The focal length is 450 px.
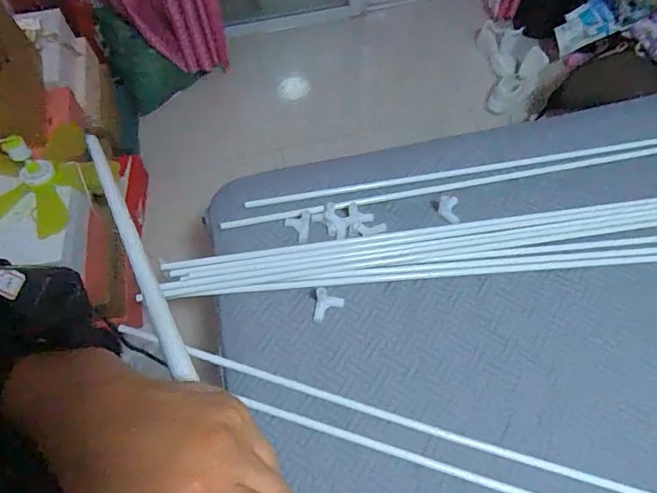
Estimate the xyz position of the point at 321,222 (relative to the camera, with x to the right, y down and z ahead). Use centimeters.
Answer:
(-1.5, -5.2, 99.0)

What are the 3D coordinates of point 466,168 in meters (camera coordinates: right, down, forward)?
(0.324, -0.184, 1.059)

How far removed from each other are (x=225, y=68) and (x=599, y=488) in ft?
6.607

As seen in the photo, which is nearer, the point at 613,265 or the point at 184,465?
the point at 184,465

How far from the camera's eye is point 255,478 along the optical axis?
0.203m

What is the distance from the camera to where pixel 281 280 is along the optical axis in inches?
36.83

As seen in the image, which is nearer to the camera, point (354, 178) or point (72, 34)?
point (354, 178)

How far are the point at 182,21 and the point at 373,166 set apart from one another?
1.240 meters

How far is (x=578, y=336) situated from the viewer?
2.880 feet

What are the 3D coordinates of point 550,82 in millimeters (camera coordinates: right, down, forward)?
(926, -682, 1876)

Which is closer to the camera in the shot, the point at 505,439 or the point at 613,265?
the point at 505,439

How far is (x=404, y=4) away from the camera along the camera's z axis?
2.456 m

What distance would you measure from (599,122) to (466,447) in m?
0.857

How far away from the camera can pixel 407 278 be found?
93.7cm

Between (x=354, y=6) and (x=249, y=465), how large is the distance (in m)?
2.534

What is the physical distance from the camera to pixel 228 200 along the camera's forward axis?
1049 mm

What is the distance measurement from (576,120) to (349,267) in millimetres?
702

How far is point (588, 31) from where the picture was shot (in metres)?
1.883

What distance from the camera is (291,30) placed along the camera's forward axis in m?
2.307

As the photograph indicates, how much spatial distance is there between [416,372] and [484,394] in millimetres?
127

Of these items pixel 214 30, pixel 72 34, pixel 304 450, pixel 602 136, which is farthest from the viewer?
pixel 214 30

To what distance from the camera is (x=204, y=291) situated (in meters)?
0.928

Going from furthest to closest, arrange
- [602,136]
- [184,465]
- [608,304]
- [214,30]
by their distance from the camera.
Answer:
[214,30] > [602,136] > [608,304] > [184,465]
